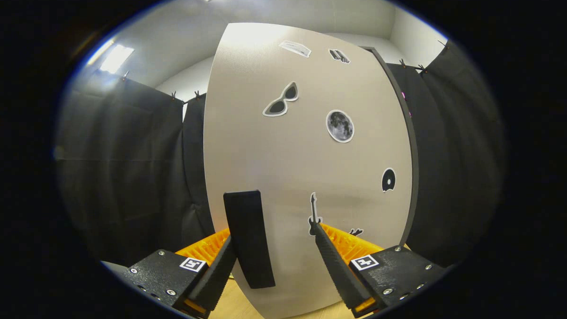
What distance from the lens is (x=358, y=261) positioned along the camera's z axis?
66 millimetres

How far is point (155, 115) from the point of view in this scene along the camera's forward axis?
0.814 m

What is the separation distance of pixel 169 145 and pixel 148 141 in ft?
0.601

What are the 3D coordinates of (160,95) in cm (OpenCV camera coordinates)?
(-97.5, -59.2, 83.8)

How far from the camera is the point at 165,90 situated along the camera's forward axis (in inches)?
53.54

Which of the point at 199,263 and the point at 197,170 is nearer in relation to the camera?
the point at 199,263

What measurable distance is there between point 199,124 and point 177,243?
104.3 centimetres

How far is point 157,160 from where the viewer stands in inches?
32.17

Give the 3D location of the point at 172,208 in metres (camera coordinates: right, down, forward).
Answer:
(-0.778, 0.389, 0.838)

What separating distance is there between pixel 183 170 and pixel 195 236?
0.584 metres

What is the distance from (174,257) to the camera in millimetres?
61

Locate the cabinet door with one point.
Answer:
(305, 165)

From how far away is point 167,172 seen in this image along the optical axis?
34.48 inches

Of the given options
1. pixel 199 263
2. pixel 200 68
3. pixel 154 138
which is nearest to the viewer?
pixel 199 263

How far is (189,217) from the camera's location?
0.911 metres

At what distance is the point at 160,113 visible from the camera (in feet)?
2.806

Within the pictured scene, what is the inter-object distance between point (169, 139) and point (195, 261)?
1200 mm

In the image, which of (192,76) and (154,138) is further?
(192,76)
